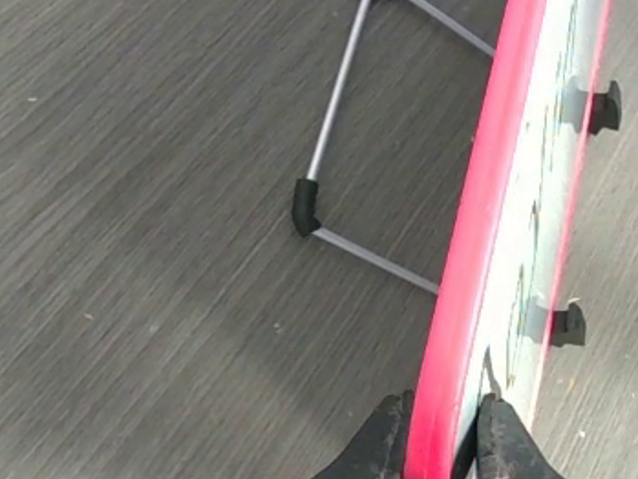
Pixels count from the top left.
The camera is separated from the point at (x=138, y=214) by 0.347 meters.
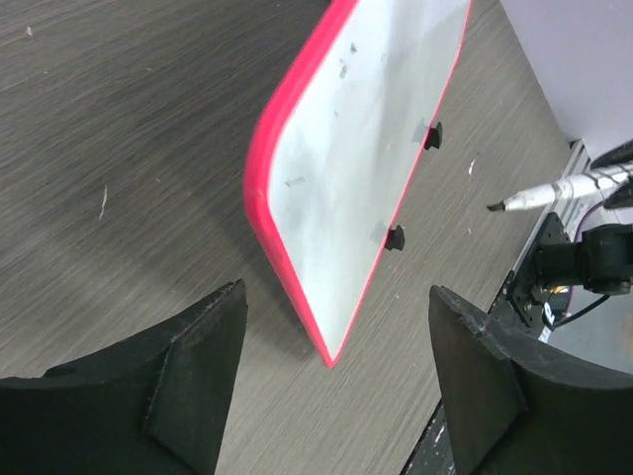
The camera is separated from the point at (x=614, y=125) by 0.729 meters.
